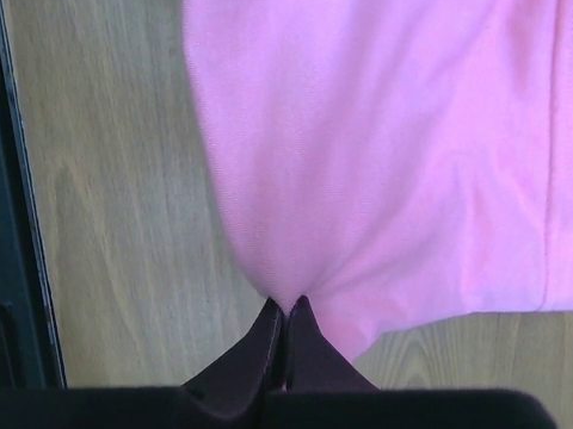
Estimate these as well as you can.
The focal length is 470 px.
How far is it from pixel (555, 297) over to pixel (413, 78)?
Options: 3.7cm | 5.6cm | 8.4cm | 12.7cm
12.7cm
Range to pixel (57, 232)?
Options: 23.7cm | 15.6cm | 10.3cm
23.7cm
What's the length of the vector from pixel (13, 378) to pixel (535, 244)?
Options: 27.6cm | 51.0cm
27.6cm
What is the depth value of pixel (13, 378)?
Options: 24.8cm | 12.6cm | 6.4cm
24.8cm
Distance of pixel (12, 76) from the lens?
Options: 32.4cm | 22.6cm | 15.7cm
22.6cm
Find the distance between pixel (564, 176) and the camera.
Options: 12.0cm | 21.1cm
21.1cm
